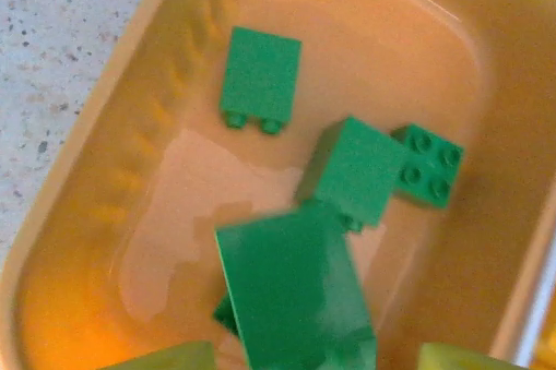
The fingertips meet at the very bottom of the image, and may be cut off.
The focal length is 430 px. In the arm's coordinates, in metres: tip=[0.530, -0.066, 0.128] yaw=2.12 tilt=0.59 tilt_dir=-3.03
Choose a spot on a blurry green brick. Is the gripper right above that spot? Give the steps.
Blurry green brick: pixel (293, 312)
Spot straight below the gripper: (270, 312)
Error right in the picture ~ 0.008 m
Error up in the picture ~ 0.000 m
Picture right, in the arm's axes = (cos(yaw), sin(yaw)) = (cos(2.12), sin(2.12)) = (-0.522, 0.853)
Picture up, in the arm's axes = (-sin(yaw), cos(yaw)) = (-0.853, -0.522)
Move = error right * picture right + error up * picture up = 0.008 * (-0.522, 0.853) + 0.000 * (-0.853, -0.522) = (-0.004, 0.007) m
Target = tip + move = (0.530, -0.066) + (-0.004, 0.007) = (0.526, -0.059) m
Length of the move = sqrt((-0.004)**2 + 0.007**2) = 0.008 m
Lined up (within 0.02 m)? 0.008 < 0.02, so yes
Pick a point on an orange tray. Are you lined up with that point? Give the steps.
Orange tray: pixel (59, 230)
Spot straight below the gripper: (270, 312)
Error right in the picture ~ -0.068 m
Error up in the picture ~ 0.029 m
Picture right, in the arm's axes = (cos(yaw), sin(yaw)) = (cos(2.12), sin(2.12)) = (-0.522, 0.853)
Picture up, in the arm's axes = (-sin(yaw), cos(yaw)) = (-0.853, -0.522)
Move = error right * picture right + error up * picture up = -0.068 * (-0.522, 0.853) + 0.029 * (-0.853, -0.522) = (0.011, -0.073) m
Target = tip + move = (0.530, -0.066) + (0.011, -0.073) = (0.541, -0.139) m
Length of the move = sqrt(0.011**2 + (-0.073)**2) = 0.074 m
Lined up (within 0.02 m)? 0.074 >= 0.02, so no
